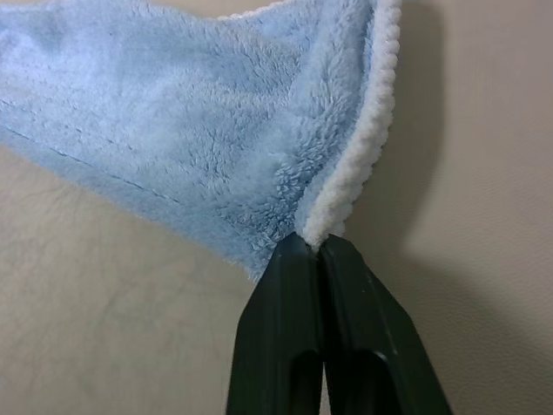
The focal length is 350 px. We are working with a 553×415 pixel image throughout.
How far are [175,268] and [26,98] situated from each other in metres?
0.133

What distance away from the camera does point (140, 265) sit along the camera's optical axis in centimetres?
13.4

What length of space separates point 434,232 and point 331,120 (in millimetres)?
44

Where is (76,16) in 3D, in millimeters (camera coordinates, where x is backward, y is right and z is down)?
(-173, -103, -98)

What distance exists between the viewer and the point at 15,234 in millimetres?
169

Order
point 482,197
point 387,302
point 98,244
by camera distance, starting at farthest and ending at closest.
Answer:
point 98,244
point 482,197
point 387,302

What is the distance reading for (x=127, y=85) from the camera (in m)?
0.152

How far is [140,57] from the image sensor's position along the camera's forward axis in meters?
0.152

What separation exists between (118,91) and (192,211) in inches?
3.18

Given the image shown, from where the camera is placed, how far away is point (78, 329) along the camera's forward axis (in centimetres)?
13.4

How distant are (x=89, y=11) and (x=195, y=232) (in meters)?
0.137

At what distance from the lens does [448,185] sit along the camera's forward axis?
10.3 centimetres

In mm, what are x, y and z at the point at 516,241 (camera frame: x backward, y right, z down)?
(-91, 64, 9)

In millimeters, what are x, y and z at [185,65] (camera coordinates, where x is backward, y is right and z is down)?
(-138, -37, -57)

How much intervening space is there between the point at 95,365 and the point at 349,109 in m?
0.126

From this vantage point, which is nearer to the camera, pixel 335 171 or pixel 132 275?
pixel 335 171

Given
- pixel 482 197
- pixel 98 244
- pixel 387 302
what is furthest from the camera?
pixel 98 244

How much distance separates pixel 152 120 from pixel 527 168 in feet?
0.420

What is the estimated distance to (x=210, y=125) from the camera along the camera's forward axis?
0.390 feet

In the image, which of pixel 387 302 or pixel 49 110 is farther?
pixel 49 110

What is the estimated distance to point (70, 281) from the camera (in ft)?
0.475

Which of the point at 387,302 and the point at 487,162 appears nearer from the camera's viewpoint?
the point at 387,302

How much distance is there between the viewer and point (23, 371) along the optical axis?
0.134m
